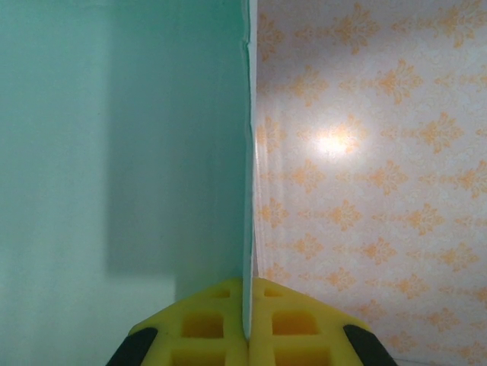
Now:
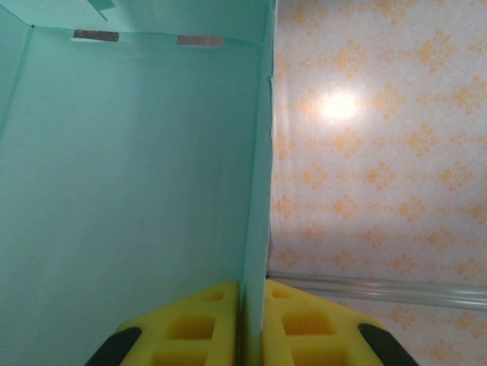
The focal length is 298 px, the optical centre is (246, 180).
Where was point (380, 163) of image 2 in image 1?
[379, 238]
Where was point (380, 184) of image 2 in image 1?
[378, 260]
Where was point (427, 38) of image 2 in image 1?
[431, 119]
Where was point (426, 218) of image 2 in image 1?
[427, 297]
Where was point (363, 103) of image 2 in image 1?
[362, 178]
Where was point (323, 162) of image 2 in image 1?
[318, 233]
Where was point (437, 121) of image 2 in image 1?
[440, 201]
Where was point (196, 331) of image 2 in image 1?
on the gripper
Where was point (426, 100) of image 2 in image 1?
[430, 180]
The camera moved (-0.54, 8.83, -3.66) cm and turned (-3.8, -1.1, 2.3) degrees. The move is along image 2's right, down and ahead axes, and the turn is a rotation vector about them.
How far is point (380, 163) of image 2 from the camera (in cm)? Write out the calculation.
In image 1: (379, 238)
Lens distortion: small
Corrected for the turn = (379, 238) rotated by (3.8, 1.1, -2.3) degrees = (386, 213)
Parallax in y = 213 − 163 = 50 px
Pixels from centre = 213 − 180 = 33 px
Depth = (focal length × move down − pixels from centre × move ahead) / parallax = (298 × 8.83 − 33 × (-3.66)) / 50 = (2631.34 − (-120.78)) / 50 = 2752.12 / 50 = 55.0 cm
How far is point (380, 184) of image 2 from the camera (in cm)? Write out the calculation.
In image 1: (378, 260)
Lens distortion: small
Corrected for the turn = (378, 260) rotated by (3.8, 1.1, -2.3) degrees = (386, 234)
Parallax in y = 234 − 184 = 50 px
Pixels from centre = 234 − 180 = 54 px
Depth = (focal length × move down − pixels from centre × move ahead) / parallax = (298 × 8.83 − 54 × (-3.66)) / 50 = (2631.34 − (-197.64)) / 50 = 2828.98 / 50 = 56.6 cm
